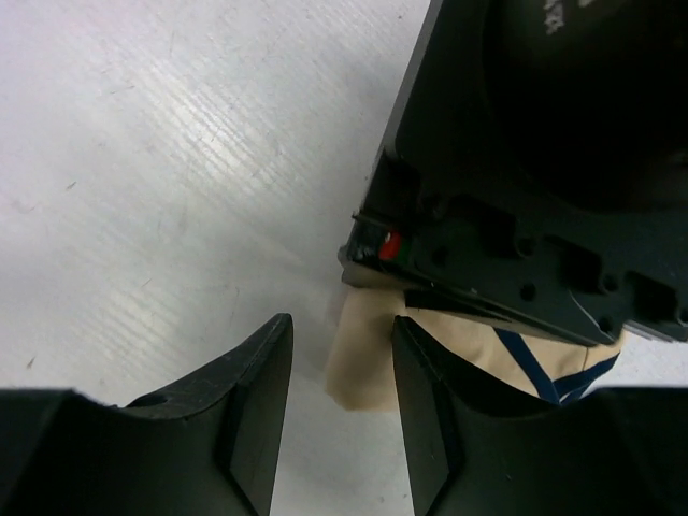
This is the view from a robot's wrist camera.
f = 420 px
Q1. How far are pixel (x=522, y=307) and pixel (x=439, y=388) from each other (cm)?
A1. 2.4 cm.

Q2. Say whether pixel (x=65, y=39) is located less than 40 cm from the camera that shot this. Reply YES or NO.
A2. YES.

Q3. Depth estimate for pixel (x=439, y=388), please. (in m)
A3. 0.078 m.

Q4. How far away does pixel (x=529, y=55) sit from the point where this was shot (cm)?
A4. 6.2 cm.

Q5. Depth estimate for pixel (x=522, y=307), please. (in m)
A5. 0.084 m.

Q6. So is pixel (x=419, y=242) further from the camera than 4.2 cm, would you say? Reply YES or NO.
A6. YES.

